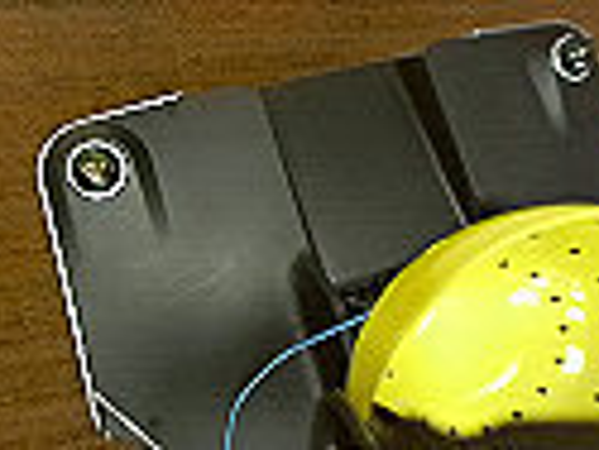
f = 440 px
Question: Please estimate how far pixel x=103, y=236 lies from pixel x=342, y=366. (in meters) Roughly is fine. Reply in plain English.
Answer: I get 0.25 m.

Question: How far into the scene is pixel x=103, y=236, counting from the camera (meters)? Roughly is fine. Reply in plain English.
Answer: Somewhere near 0.39 m.

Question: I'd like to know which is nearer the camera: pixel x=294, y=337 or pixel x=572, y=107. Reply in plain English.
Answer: Closer: pixel x=294, y=337

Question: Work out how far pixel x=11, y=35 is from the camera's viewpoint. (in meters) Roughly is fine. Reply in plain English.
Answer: Close to 0.53 m.

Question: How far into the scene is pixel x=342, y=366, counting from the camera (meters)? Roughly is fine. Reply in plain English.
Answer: About 0.39 m from the camera.

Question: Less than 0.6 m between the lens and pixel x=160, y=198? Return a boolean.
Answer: true

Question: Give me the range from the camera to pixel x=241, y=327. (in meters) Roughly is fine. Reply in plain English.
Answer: Roughly 0.40 m from the viewpoint.

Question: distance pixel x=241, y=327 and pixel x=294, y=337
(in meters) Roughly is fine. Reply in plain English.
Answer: approx 0.05 m

